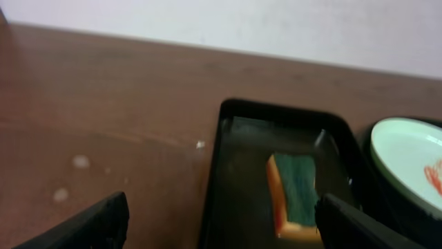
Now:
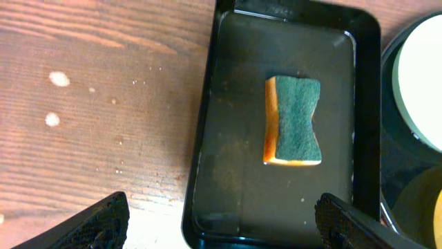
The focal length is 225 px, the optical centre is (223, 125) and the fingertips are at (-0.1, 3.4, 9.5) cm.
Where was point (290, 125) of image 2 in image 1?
[295, 191]
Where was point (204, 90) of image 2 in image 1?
[211, 169]
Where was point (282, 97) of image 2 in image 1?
[283, 169]
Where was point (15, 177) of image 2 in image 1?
out of view
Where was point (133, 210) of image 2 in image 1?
out of view
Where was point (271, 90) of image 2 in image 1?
[271, 166]
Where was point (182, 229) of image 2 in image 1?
out of view
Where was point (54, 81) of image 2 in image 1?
[76, 163]
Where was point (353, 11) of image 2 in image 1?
[324, 115]
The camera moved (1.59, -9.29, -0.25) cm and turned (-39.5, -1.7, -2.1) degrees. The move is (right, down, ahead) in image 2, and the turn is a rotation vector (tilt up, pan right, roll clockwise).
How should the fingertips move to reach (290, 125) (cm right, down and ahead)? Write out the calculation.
In image 1: (295, 191)
Lens distortion: small
Corrected for the turn = (295, 191) rotated by (39.5, 1.7, 2.1) degrees = (306, 32)
Shift in y = 32 - 125 = -93 px
Pixels from centre = 32 - 125 = -93 px
Depth = (focal length * move down - pixels from centre * move ahead) / shift = (225 * (-9.29) - (-93) * (-0.25)) / (-93) = (-2090.25 - 23.25) / (-93) = -2113.5 / (-93) = 22.7 cm
Right of the camera = (x - centre x) * depth / focal length = (290 - 223) * 22.7 / 225 = 6.8 cm
Down from the camera = (y - centre y) * depth / focal length = (125 - 125) * 22.7 / 225 = 0.0 cm
Offset = (right, down, depth) - fingertips = (6.8, 0.0, 22.7) - (-0.1, 3.4, 9.5) = (6.9, -3.4, 13.2) cm
Is that point where the fingertips would close? no
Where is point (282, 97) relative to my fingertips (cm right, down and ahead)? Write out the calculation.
In image 1: (283, 169)
Lens distortion: small
Corrected for the turn = (283, 169) rotated by (39.5, 1.7, 2.1) degrees = (299, 6)
Shift in y = 6 - 97 = -91 px
Pixels from centre = 6 - 125 = -119 px
Depth = (focal length * move down - pixels from centre * move ahead) / shift = (225 * (-9.29) - (-119) * (-0.25)) / (-91) = (-2090.25 - 29.75) / (-91) = -2120 / (-91) = 23.3 cm
Right of the camera = (x - centre x) * depth / focal length = (282 - 223) * 23.3 / 225 = 6.1 cm
Down from the camera = (y - centre y) * depth / focal length = (97 - 125) * 23.3 / 225 = -2.9 cm
Offset = (right, down, depth) - fingertips = (6.1, -2.9, 23.3) - (-0.1, 3.4, 9.5) = (6.2, -6.3, 13.8) cm
Is that point where the fingertips would close? no
